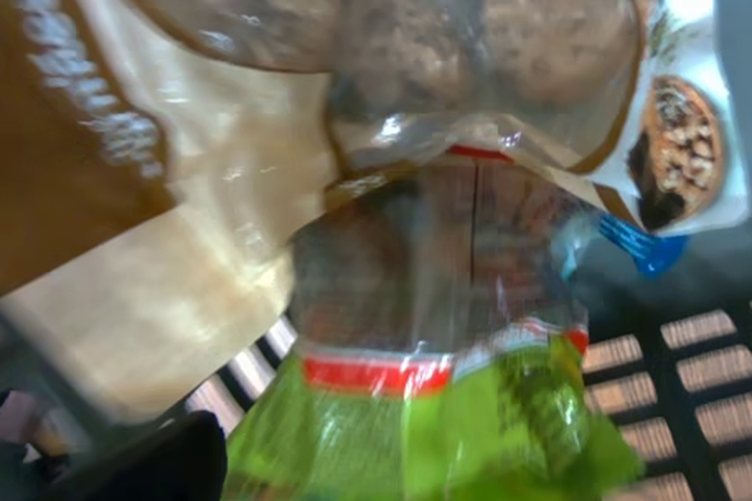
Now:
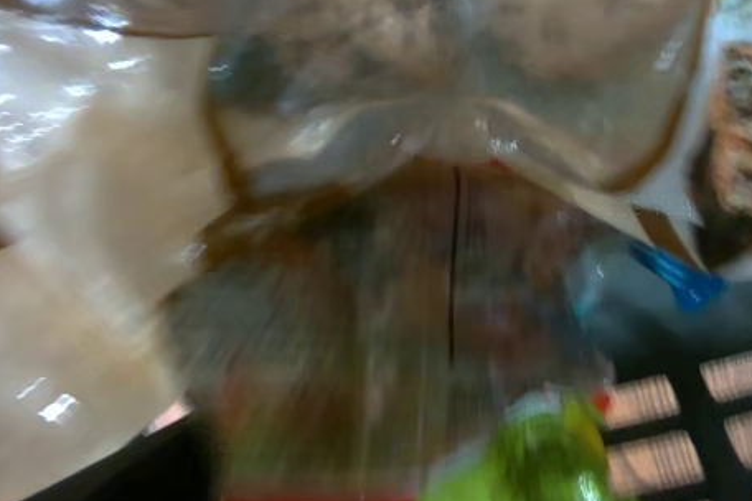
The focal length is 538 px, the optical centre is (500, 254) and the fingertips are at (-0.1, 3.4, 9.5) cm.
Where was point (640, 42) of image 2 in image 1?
[596, 74]
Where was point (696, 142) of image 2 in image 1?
[635, 141]
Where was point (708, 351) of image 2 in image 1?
[666, 316]
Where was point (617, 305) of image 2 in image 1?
[596, 279]
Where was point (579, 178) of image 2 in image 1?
[556, 165]
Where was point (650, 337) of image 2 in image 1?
[622, 306]
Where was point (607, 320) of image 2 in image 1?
[588, 291]
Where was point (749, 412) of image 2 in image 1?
[695, 357]
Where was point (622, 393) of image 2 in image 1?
[598, 346]
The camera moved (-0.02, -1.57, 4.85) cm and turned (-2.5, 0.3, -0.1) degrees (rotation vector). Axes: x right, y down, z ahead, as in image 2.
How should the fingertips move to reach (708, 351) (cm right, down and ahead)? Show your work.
Match in image 1: (666, 316)
Lens distortion: small
Corrected for the turn = (666, 316) rotated by (2.5, -0.3, 0.1) degrees = (662, 293)
Disparity in y = 293 − 351 = -58 px
Pixels from centre = 293 − 254 = 39 px
Depth = (focal length × move down − pixels from centre × move ahead) / disparity = (538 × (-1.57) − 39 × 4.85) / (-58) = (-844.66 − 189.15) / (-58) = -1033.81 / (-58) = 17.8 cm
Right of the camera = (x − centre x) × depth / focal length = (708 − 500) × 17.8 / 538 = 6.9 cm
Down from the camera = (y − centre y) × depth / focal length = (351 − 254) × 17.8 / 538 = 3.2 cm
Offset = (right, down, depth) − fingertips = (6.9, 3.2, 17.8) − (-0.1, 3.4, 9.5) = (7.0, -0.2, 8.3) cm
Is that point where the fingertips would close? no
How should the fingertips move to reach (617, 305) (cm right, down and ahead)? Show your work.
Match in image 1: (596, 279)
Lens distortion: small
Corrected for the turn = (596, 279) rotated by (2.5, -0.3, 0.1) degrees = (593, 256)
Disparity in y = 256 − 305 = -49 px
Pixels from centre = 256 − 254 = 2 px
Depth = (focal length × move down − pixels from centre × move ahead) / disparity = (538 × (-1.57) − 2 × 4.85) / (-49) = (-844.66 − 9.7) / (-49) = -854.36 / (-49) = 17.4 cm
Right of the camera = (x − centre x) × depth / focal length = (617 − 500) × 17.4 / 538 = 3.8 cm
Down from the camera = (y − centre y) × depth / focal length = (305 − 254) × 17.4 / 538 = 1.6 cm
Offset = (right, down, depth) − fingertips = (3.8, 1.6, 17.4) − (-0.1, 3.4, 9.5) = (3.9, -1.8, 7.9) cm
Is that point where the fingertips would close? no
